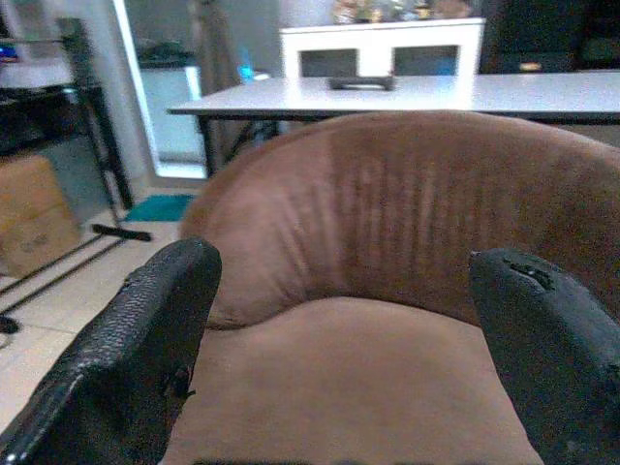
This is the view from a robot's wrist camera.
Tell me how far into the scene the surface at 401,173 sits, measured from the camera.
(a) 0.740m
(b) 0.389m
(a) 0.740m
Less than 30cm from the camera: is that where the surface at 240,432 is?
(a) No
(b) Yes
(a) No
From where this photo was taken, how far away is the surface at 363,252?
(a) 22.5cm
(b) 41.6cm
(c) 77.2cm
(c) 77.2cm
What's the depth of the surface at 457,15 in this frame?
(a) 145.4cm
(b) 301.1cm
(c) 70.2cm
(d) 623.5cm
(a) 145.4cm
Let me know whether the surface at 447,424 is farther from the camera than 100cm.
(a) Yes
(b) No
(b) No
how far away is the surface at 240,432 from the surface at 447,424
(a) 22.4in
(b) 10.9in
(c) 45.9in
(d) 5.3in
(b) 10.9in
